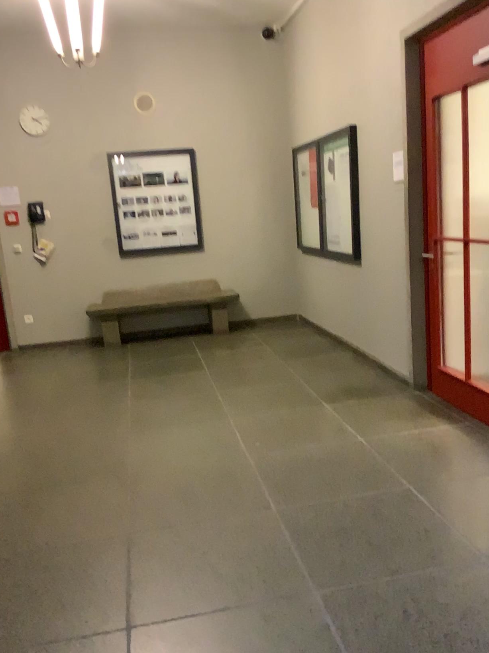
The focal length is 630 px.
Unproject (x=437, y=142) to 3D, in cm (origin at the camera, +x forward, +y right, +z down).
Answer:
(425, 130, -123)

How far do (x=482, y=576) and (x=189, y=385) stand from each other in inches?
119

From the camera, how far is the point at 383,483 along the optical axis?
308 centimetres

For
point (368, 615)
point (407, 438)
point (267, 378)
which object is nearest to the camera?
point (368, 615)

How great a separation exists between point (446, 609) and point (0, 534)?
1.97 meters

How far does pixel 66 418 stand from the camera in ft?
14.6

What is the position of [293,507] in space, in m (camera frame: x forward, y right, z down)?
(2.94, 0.23, 0.84)

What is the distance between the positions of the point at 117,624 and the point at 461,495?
161cm

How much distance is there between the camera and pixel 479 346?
3.84 meters

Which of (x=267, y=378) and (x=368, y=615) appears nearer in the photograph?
(x=368, y=615)

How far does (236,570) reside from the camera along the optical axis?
8.17 ft

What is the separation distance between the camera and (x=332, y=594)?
2.28 m

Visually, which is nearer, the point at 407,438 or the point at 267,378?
the point at 407,438

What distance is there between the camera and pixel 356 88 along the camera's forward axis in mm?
4978

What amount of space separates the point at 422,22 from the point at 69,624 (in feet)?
12.2

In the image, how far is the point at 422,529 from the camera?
266 centimetres

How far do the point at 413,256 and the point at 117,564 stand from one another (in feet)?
9.34

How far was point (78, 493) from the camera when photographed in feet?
10.8

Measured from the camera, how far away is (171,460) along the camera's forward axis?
361 cm

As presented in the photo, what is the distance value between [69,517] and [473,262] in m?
2.68

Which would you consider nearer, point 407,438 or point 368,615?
point 368,615

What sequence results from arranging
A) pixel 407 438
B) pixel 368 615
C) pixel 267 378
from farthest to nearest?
pixel 267 378
pixel 407 438
pixel 368 615

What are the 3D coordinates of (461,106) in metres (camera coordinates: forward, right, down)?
(3.82, 1.31, -1.33)
